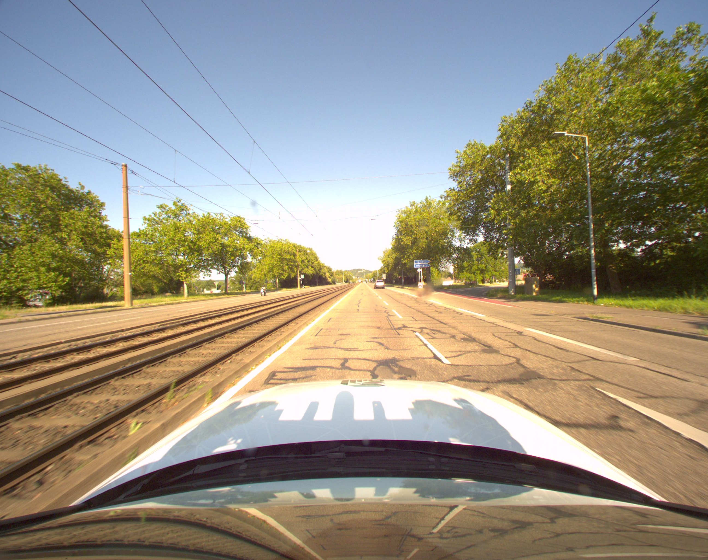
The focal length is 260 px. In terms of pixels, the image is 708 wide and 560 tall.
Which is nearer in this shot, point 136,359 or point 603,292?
point 136,359

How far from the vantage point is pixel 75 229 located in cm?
2858

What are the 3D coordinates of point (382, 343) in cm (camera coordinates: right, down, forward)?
(58, 158, 658)

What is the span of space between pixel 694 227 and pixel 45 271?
48.1 meters

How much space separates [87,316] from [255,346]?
18.0 m

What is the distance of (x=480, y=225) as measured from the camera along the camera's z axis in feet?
103

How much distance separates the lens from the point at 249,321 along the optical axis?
1188cm

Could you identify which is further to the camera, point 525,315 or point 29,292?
point 29,292

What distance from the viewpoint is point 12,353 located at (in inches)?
251

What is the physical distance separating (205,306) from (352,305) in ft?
40.0

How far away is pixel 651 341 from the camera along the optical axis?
20.5 ft

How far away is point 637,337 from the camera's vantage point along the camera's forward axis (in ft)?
21.9

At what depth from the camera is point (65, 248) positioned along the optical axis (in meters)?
29.7

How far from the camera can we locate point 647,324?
777cm

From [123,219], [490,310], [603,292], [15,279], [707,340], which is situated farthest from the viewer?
[15,279]

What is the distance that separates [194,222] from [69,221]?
11.8 m

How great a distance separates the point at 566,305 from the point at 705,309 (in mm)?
4963

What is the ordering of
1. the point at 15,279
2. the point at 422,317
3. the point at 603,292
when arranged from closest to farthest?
the point at 422,317, the point at 603,292, the point at 15,279

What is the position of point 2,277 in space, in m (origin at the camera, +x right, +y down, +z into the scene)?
(-35.23, -0.06, 26.18)

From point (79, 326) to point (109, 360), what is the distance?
28.9 feet

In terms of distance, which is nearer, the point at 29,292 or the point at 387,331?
the point at 387,331

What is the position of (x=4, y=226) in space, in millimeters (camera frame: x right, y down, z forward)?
(-36035, -5208, 26948)

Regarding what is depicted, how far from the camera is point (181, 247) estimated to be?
35450 mm
